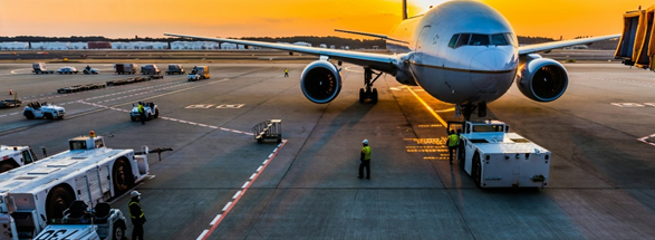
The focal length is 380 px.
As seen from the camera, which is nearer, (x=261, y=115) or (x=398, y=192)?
(x=398, y=192)

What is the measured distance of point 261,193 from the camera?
13555mm

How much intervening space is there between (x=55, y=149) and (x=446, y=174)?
1923cm

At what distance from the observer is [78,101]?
3742cm

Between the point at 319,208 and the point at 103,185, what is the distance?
23.1 ft

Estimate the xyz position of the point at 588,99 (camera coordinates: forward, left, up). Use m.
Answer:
(33.01, -24.09, 1.85)

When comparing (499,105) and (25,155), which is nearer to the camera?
(25,155)

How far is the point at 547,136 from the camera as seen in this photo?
20347 mm

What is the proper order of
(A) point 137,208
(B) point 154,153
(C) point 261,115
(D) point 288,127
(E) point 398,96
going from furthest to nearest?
(E) point 398,96
(C) point 261,115
(D) point 288,127
(B) point 154,153
(A) point 137,208

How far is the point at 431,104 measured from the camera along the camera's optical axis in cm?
3130

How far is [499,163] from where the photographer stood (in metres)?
12.7

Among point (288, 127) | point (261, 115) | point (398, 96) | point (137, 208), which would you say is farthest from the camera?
point (398, 96)

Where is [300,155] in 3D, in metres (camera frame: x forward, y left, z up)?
(18.01, 1.19, -1.67)

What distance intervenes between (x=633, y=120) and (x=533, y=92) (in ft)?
28.8

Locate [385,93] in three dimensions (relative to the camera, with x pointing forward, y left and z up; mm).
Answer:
(38833, -6109, 2782)

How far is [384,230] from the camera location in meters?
10.5

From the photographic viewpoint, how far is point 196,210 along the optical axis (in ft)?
40.6

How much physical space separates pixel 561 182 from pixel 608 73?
6357 centimetres

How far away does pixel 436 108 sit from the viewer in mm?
29216

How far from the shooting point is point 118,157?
45.2 ft

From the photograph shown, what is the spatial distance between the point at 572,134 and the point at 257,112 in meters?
21.4

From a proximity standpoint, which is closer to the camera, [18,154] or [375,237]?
[375,237]

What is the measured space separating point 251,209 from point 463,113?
43.0 ft
